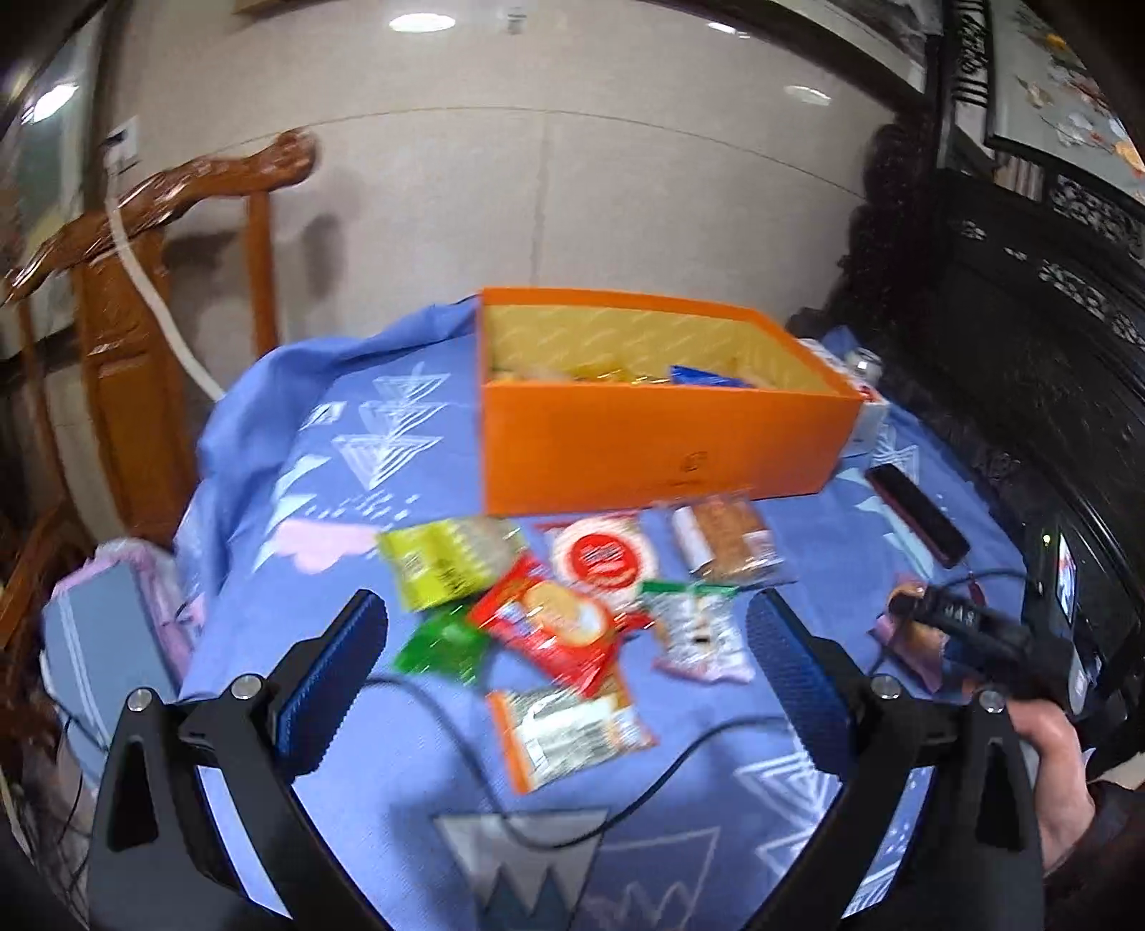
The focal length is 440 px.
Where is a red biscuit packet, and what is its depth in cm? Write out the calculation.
Location: (562, 628)
Edges: (496, 583), (612, 665)
Apparent size = √((612 - 496)² + (665 - 583)²) = 142 px
Physical size ≈ 7.7 cm
Depth = focal length × physical size / apparent size = 440 × 7.7 / 142 = 23.9 cm
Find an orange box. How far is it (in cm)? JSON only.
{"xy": [562, 444], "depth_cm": 29.9}
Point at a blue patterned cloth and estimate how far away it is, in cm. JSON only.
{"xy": [340, 441], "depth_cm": 38.8}
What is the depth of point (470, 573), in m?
0.26
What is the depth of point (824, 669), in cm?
7.1
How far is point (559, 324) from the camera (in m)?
0.46
